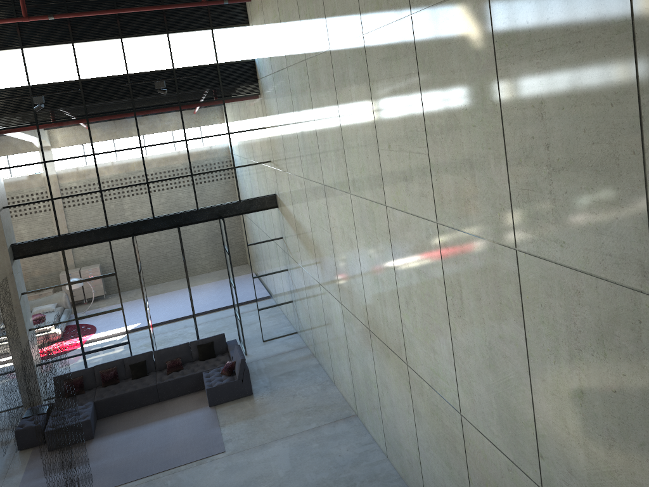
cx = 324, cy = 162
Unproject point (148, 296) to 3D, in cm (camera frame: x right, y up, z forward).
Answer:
(-638, -487, 2017)

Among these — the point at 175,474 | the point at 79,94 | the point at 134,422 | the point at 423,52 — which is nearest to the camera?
the point at 423,52

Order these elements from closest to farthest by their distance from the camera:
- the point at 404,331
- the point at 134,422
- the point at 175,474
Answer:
the point at 404,331 → the point at 175,474 → the point at 134,422

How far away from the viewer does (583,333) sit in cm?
422

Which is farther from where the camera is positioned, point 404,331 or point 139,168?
point 139,168

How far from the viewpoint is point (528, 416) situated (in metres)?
5.11

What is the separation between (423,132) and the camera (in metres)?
6.13

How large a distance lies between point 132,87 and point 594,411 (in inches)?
470

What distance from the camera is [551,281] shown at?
14.7 feet

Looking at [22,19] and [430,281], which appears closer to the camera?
[430,281]

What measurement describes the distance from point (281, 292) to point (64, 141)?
21.6 ft

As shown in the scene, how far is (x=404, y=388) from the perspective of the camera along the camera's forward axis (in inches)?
317

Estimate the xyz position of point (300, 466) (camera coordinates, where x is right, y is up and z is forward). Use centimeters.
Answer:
(-41, -519, 949)

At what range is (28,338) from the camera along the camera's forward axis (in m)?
12.9

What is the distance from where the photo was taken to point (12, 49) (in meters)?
12.6

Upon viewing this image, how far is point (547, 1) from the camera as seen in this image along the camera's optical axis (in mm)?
3986

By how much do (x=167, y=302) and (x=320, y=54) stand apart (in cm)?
1294

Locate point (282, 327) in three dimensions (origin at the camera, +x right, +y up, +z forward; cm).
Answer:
(-113, -443, 1492)

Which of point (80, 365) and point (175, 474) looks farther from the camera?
point (80, 365)

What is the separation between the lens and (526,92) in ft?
14.3

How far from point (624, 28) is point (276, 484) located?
8.77 m

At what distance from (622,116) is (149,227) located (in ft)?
39.7

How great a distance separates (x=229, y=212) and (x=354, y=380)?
5.62m
